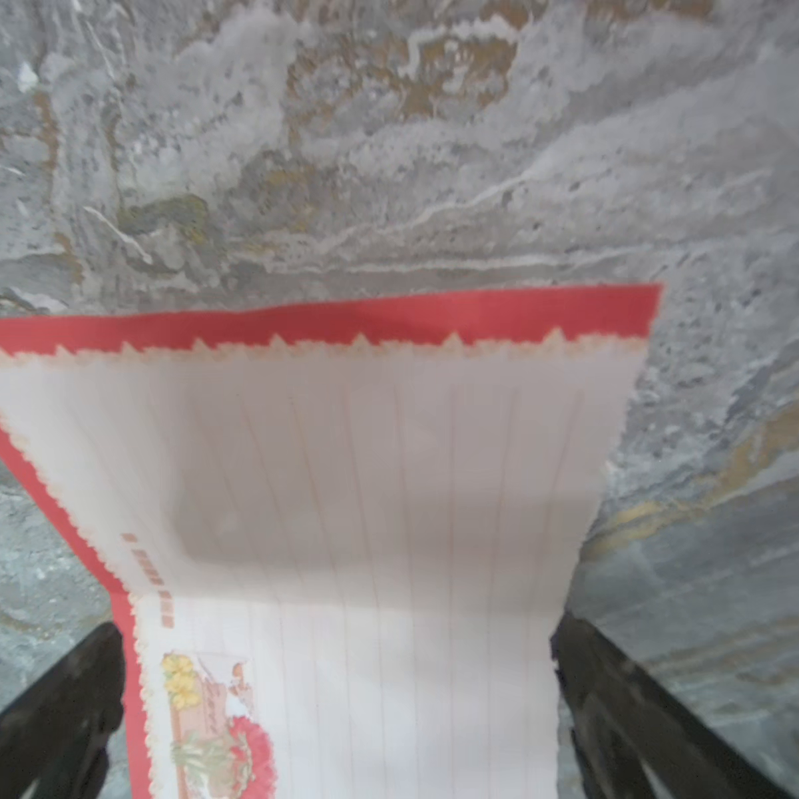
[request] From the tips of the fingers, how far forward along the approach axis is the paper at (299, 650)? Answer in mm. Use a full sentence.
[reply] The forward distance from the fingertips along the tool axis to the paper at (299, 650) is 20 millimetres.
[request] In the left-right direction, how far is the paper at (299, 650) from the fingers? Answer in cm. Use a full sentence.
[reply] The off-center distance of the paper at (299, 650) from the gripper centerline is 1.4 centimetres left.
